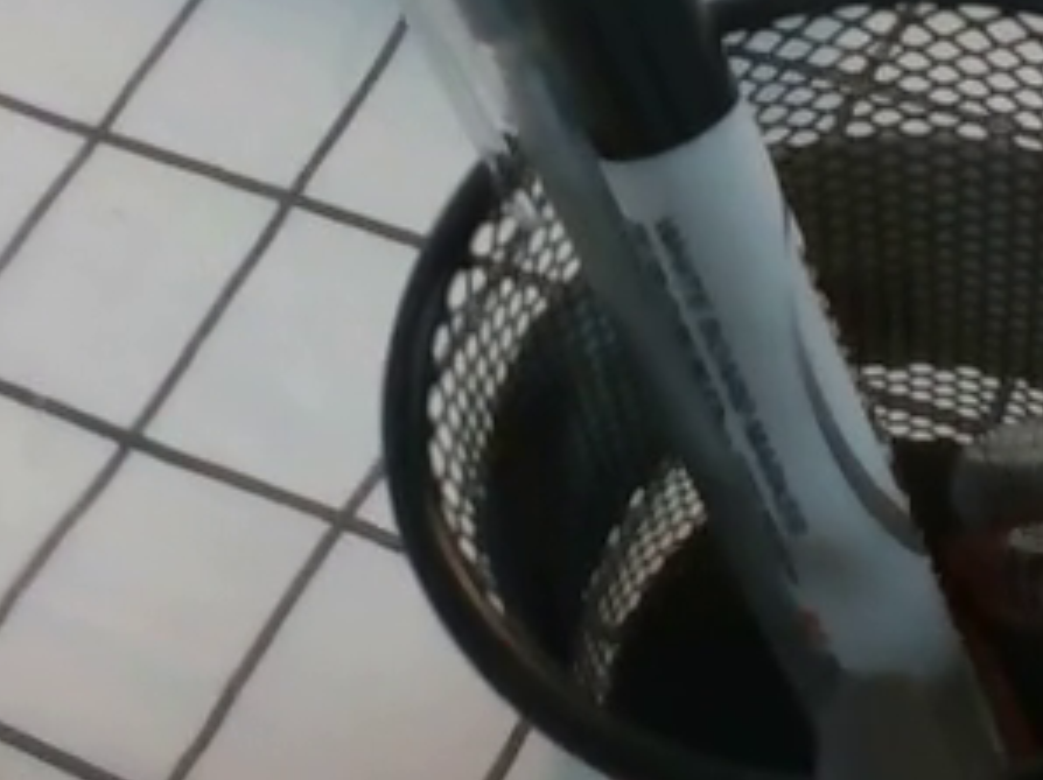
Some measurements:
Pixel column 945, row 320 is 4 centimeters above the table.
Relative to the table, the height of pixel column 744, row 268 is 10 centimeters.
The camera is 26 centimeters above the table.
